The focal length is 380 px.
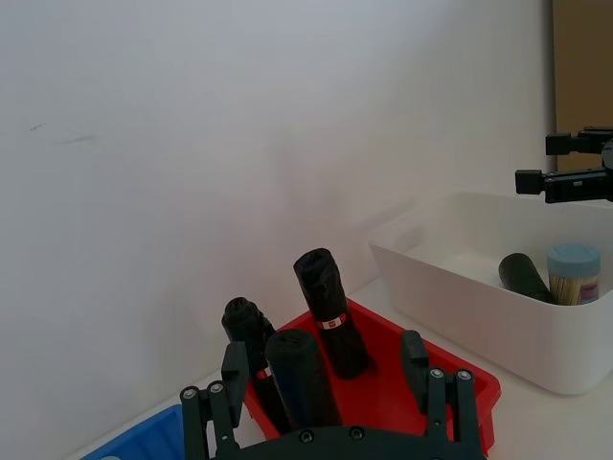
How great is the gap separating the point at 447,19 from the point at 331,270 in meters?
0.51

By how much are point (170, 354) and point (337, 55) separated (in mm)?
478

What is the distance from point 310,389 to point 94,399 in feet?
1.09

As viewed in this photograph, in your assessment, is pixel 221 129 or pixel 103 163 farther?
pixel 221 129

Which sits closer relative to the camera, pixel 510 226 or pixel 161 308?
pixel 161 308

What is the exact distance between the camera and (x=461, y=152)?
0.70 m

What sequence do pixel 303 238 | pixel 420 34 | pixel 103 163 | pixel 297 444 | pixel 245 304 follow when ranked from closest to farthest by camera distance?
1. pixel 297 444
2. pixel 245 304
3. pixel 103 163
4. pixel 303 238
5. pixel 420 34

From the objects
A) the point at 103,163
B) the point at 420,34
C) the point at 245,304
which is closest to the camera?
the point at 245,304

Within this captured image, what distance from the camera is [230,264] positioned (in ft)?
1.71

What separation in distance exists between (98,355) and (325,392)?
0.32m

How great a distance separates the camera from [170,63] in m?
0.44

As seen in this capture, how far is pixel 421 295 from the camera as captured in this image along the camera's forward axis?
18.44 inches

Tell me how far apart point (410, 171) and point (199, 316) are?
0.41 m

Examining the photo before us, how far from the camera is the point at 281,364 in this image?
0.901 ft

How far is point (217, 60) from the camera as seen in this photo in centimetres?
46.9

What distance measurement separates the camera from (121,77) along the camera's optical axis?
421 millimetres

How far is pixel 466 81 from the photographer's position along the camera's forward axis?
2.226 feet

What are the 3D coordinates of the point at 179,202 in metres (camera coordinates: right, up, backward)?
(-0.162, 0.028, -0.474)

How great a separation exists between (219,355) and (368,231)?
0.984ft

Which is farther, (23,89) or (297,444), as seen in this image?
(23,89)

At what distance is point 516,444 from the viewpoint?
33.0 cm

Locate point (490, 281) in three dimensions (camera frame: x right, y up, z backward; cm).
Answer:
(26.5, -8.2, -54.5)

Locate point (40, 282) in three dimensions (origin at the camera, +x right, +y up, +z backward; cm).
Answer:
(-29.7, -6.4, -41.4)
